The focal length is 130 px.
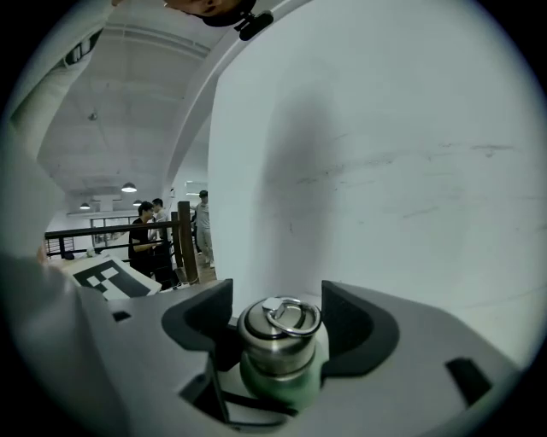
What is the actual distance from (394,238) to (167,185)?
470.8 cm

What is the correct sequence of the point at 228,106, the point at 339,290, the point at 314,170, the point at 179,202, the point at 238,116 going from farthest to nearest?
the point at 179,202
the point at 228,106
the point at 238,116
the point at 314,170
the point at 339,290

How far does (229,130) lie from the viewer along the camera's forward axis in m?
0.52

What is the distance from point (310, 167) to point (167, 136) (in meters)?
4.02

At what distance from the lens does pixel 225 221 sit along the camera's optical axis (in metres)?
0.56

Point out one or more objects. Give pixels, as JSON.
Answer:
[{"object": "wire ring", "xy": [294, 316]}]

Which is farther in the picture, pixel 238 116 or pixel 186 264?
pixel 186 264

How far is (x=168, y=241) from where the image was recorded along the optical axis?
143.9cm

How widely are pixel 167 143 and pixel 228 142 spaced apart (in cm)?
372.6

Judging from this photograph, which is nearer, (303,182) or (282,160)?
(303,182)

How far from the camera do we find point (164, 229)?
54.52 inches

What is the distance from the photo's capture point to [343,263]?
0.24 meters

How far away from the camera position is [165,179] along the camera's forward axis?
273.3 centimetres

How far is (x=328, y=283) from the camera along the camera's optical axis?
0.08 m

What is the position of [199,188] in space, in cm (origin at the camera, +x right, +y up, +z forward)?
(-277.4, 110.6, 422.0)

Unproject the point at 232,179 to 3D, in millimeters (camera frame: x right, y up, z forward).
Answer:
(-181, 160, 503)

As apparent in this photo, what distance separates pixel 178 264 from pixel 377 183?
3372 millimetres

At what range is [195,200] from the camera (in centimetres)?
416.0
